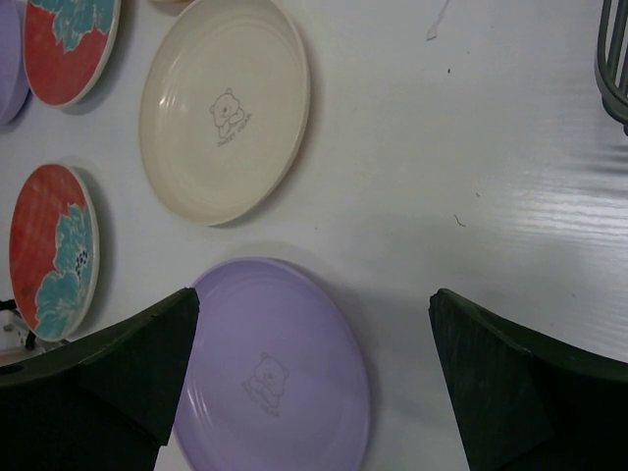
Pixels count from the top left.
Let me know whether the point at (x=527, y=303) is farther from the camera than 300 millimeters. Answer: no
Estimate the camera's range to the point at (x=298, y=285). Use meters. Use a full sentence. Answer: In this image, the depth of the point at (x=298, y=285) is roughly 0.293 meters.
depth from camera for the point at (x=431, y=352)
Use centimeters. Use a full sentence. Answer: The camera sees the point at (x=431, y=352) at a depth of 24.7 centimeters.
